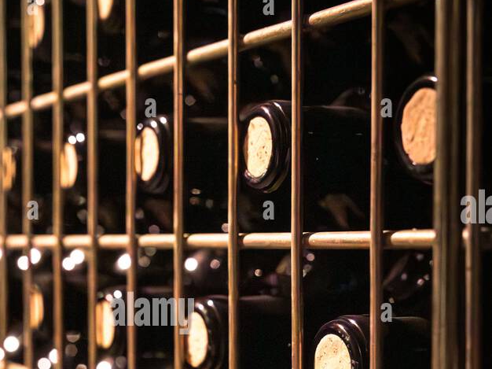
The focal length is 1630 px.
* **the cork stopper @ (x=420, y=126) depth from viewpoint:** 16 inches
